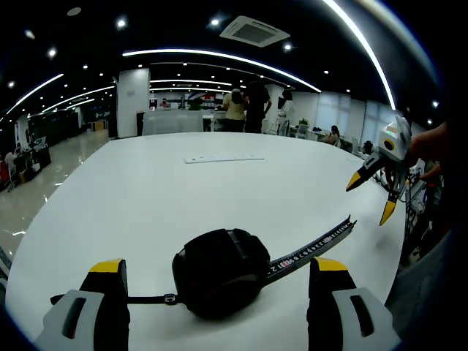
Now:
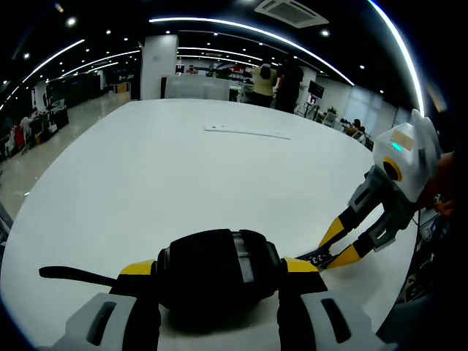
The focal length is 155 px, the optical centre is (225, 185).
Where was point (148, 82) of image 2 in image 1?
[124, 119]
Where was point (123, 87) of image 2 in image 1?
[100, 125]
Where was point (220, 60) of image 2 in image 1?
[191, 90]
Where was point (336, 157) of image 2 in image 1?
[312, 166]
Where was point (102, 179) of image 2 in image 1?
[98, 216]
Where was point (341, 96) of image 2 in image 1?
[310, 105]
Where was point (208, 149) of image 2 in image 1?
[191, 180]
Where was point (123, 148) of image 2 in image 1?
[113, 187]
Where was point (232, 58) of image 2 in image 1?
[202, 87]
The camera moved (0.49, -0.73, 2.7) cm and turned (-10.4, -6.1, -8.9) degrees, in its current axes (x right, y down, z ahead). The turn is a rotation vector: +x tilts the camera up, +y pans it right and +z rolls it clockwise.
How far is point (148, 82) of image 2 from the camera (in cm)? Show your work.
Match in image 1: (124, 119)
Lens distortion: too large to triangulate
Depth ≈ 440.5 cm
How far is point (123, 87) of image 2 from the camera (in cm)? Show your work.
Match in image 1: (100, 125)
Lens distortion: too large to triangulate
Depth ≈ 404.3 cm
